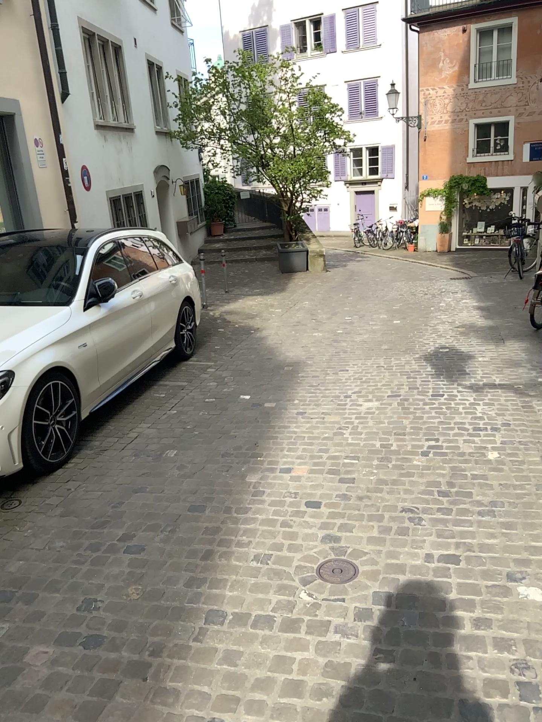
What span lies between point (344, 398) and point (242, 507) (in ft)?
6.07

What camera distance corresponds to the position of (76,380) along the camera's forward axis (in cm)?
421

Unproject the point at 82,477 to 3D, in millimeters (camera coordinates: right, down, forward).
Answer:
(-1175, 773, 3756)

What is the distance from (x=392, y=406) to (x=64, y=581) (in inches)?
106

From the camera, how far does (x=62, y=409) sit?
4016 millimetres

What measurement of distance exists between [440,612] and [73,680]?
1363 millimetres

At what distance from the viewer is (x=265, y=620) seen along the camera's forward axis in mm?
2328

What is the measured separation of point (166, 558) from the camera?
110 inches

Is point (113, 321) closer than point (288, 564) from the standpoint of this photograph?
No

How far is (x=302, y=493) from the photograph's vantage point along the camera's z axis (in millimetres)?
3330

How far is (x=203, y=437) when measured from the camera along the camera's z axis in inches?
169

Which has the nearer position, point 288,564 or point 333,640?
point 333,640

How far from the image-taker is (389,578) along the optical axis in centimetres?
253

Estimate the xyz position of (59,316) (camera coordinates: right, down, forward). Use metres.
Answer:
(-1.57, -0.28, 4.48)

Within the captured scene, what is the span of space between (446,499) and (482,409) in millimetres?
1393

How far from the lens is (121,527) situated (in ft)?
10.2

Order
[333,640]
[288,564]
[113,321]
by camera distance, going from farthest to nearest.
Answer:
1. [113,321]
2. [288,564]
3. [333,640]

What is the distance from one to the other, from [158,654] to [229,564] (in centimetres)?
58

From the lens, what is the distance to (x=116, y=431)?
14.9ft

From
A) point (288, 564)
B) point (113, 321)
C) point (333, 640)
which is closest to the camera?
point (333, 640)

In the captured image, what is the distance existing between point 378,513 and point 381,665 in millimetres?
1041

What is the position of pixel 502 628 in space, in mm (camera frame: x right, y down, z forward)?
(848, 1006, 2188)
